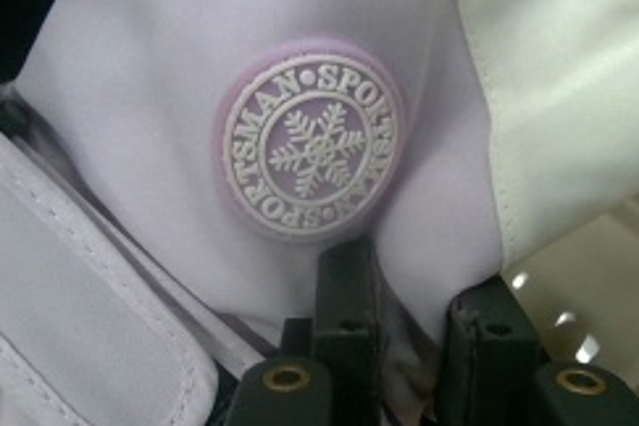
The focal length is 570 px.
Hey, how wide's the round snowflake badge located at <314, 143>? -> Roughly 2.4 centimetres.
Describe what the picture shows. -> A close-up of pale lilac and whitish fabric with a round raised badge showing a snowflake and the word SPORTSMAN, with dark gripper fingers at the bottom edge.
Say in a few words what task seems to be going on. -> Gripping or handling a garment
